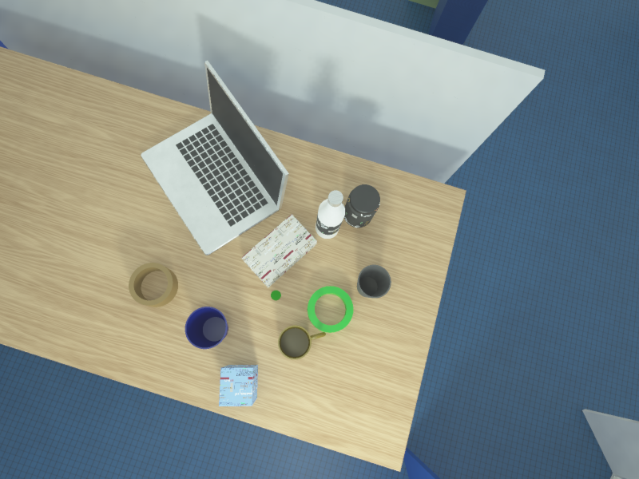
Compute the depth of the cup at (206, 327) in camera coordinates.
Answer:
101 centimeters
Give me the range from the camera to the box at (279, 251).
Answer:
102 centimeters
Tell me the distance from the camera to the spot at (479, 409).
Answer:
176 centimeters
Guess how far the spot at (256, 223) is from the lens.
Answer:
106 centimeters
